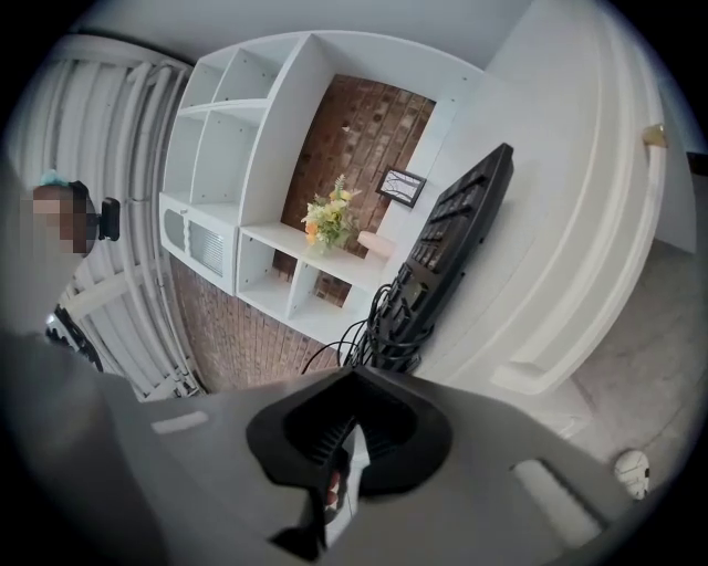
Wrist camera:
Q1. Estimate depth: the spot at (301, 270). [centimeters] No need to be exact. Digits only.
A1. 50

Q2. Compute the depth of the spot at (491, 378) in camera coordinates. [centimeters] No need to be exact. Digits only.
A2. 9

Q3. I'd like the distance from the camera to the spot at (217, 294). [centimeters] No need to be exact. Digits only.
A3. 106

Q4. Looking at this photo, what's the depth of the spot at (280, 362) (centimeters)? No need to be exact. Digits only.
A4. 119

